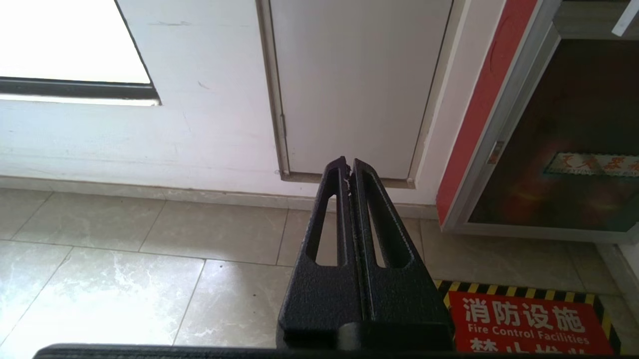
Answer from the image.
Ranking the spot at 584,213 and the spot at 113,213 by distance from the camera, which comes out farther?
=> the spot at 113,213
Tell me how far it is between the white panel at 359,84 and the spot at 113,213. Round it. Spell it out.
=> one hundred twenty-seven centimetres
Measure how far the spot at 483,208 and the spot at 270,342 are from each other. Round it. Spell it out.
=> eighty-eight centimetres
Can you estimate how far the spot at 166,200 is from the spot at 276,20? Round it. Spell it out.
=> one hundred two centimetres
